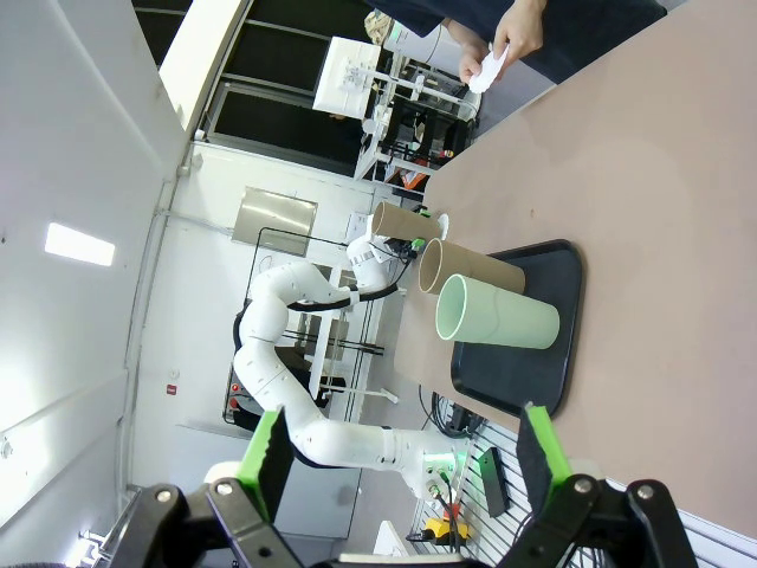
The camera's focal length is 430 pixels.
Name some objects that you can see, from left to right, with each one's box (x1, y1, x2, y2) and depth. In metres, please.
brown cup: [371, 201, 441, 241], 1.032 m
brown cup: [419, 239, 525, 295], 0.639 m
light green cup: [435, 275, 559, 349], 0.507 m
black power adapter: [447, 404, 483, 434], 1.009 m
black tray: [451, 240, 583, 415], 0.675 m

